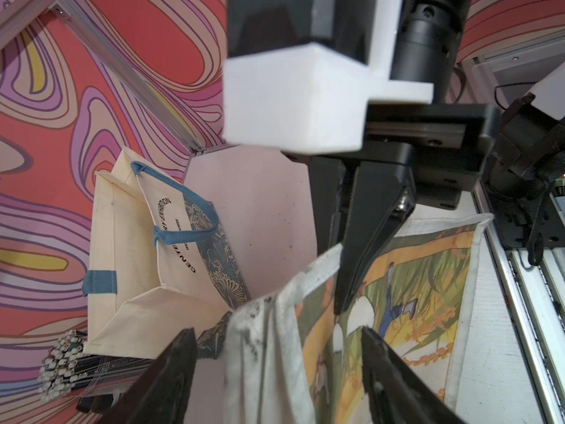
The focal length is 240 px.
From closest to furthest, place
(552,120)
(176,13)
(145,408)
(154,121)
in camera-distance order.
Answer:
(145,408) → (552,120) → (176,13) → (154,121)

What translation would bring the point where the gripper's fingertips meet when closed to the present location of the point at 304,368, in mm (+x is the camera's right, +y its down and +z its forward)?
(11, 7, -4)

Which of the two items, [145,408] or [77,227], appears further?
[77,227]

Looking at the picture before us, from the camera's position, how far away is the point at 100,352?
26.9 centimetres

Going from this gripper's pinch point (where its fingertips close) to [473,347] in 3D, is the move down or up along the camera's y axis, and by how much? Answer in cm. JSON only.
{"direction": "down", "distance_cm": 12.2}

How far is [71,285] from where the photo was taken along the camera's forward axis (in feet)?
1.59

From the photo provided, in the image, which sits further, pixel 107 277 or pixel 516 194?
pixel 516 194

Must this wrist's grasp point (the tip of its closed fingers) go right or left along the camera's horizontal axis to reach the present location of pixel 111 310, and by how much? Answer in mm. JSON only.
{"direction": "left", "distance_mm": 221}

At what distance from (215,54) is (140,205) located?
1.237 feet

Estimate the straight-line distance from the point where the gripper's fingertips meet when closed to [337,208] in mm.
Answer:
73

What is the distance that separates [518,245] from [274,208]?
41.6 centimetres

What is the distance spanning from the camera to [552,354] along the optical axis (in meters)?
0.30

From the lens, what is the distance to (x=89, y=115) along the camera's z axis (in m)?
0.54

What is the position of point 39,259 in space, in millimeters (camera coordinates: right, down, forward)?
(-467, 86, 441)

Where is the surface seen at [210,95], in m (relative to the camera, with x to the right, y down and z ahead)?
(-0.205, -0.310, 0.662)

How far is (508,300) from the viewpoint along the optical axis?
1.120ft

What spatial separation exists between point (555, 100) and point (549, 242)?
0.19m

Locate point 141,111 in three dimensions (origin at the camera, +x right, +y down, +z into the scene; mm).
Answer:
(-405, -271, 665)

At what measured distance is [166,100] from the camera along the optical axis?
2.260 ft

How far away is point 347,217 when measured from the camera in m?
0.14

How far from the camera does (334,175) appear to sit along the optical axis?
133 mm

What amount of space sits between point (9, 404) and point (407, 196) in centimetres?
66.6

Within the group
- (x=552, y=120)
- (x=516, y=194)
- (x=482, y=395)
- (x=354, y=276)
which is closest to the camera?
(x=354, y=276)

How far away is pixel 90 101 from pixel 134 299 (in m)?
0.53

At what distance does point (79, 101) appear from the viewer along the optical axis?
526 mm

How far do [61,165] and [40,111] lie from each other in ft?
0.34

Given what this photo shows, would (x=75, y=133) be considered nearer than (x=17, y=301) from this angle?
No
